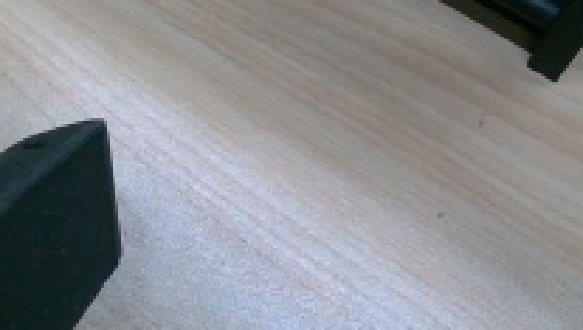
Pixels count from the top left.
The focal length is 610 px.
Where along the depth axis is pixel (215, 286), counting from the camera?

13.6 cm

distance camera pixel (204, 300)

13.4 cm

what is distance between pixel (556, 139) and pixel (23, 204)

15.8 cm

